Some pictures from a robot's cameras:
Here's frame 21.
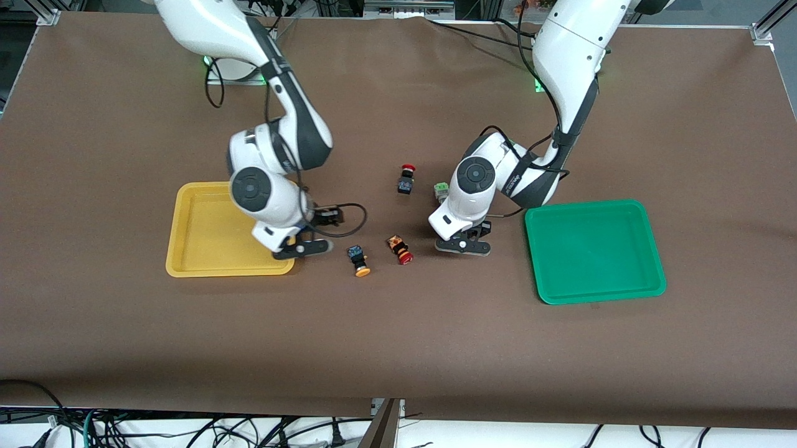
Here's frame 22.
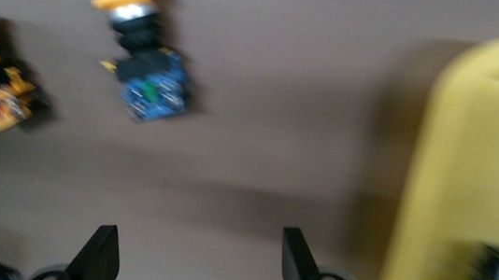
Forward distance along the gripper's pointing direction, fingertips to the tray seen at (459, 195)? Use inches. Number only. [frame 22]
2.4
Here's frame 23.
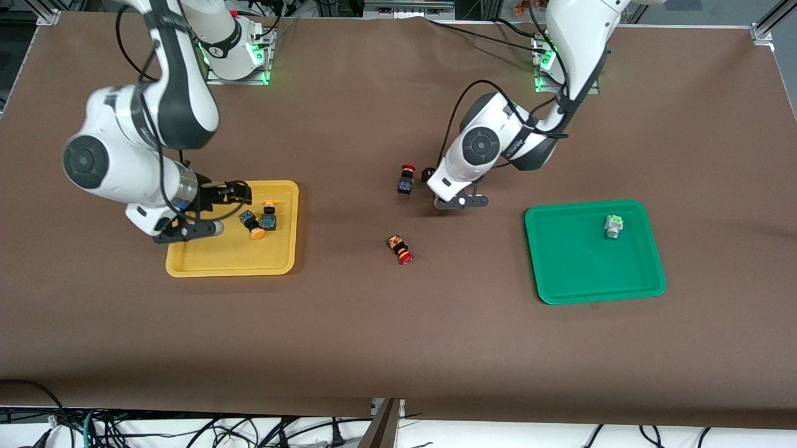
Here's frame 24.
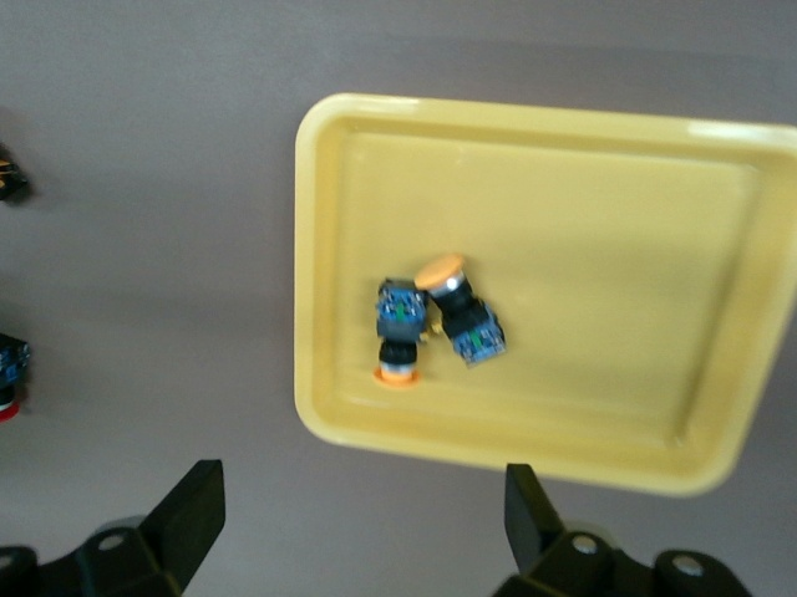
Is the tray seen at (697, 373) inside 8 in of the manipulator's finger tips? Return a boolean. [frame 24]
false
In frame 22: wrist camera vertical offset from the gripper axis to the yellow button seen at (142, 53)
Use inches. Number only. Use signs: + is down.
-3.4
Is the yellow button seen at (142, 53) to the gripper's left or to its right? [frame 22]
left
